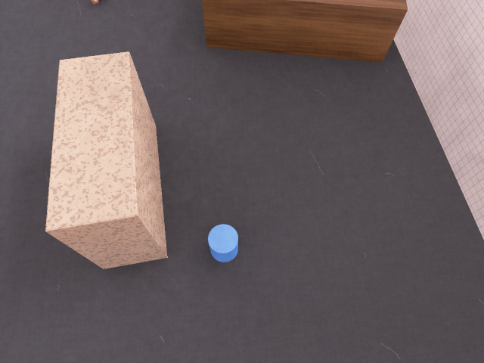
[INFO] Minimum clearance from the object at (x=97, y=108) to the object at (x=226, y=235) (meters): 0.04
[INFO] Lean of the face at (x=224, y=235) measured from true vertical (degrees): 90
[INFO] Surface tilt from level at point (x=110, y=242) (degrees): 90
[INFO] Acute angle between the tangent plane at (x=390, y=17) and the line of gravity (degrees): 0
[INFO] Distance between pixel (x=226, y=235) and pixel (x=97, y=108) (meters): 0.13
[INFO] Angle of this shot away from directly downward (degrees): 27
